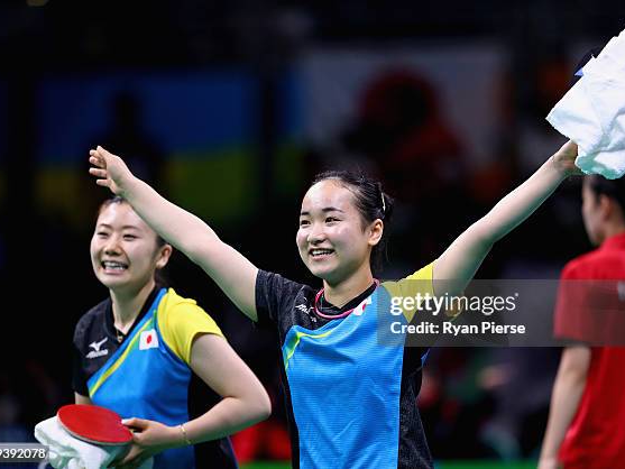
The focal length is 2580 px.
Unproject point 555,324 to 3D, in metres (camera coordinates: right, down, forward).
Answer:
(1.14, 0.42, 12.04)

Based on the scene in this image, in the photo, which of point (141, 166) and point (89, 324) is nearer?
point (89, 324)

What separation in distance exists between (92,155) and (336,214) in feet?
3.20

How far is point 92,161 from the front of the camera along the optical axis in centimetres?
922

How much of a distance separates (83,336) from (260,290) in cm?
186

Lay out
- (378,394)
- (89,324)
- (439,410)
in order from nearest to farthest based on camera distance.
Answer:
1. (378,394)
2. (89,324)
3. (439,410)

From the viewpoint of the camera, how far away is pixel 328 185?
353 inches

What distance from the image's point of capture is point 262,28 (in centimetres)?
2011

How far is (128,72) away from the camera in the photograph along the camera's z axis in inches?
808

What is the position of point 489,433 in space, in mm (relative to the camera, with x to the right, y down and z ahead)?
(1290, 1449, 18749)

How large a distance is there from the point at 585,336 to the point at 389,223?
2.72m

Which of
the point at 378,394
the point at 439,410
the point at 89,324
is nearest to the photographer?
the point at 378,394

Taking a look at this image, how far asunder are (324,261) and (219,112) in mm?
11692

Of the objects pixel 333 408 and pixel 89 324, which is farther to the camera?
pixel 89 324

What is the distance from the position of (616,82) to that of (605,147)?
227mm

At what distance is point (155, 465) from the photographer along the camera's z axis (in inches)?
395

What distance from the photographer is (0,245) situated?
20300 mm

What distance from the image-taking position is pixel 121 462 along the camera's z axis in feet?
30.5

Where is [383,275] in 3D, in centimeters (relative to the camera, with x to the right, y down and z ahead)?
(52, 30, 1886)

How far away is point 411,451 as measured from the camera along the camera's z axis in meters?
8.44

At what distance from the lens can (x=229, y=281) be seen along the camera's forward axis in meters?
8.96

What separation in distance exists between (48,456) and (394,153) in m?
11.4

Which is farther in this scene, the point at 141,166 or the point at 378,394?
the point at 141,166
